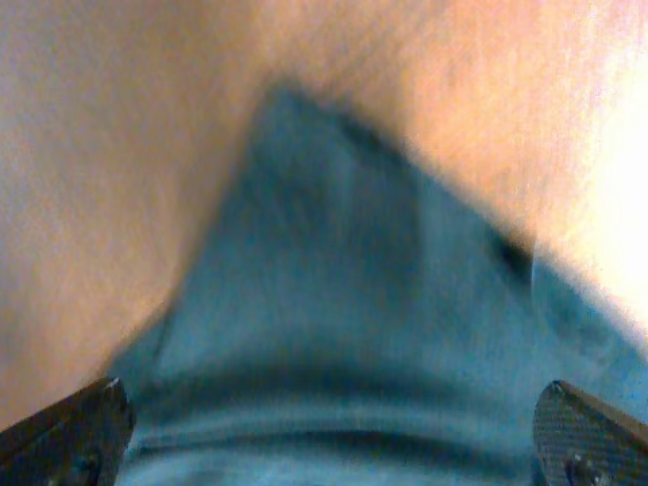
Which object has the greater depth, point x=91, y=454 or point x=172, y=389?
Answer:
Point x=172, y=389.
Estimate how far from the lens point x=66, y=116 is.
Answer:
7.9 inches.
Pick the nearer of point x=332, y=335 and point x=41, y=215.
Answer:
Point x=332, y=335.
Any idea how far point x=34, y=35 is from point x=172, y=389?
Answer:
7.3 inches.
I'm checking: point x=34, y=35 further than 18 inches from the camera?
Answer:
No.
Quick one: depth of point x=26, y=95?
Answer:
8.1 inches.
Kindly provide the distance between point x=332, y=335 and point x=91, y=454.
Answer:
4.6 inches.
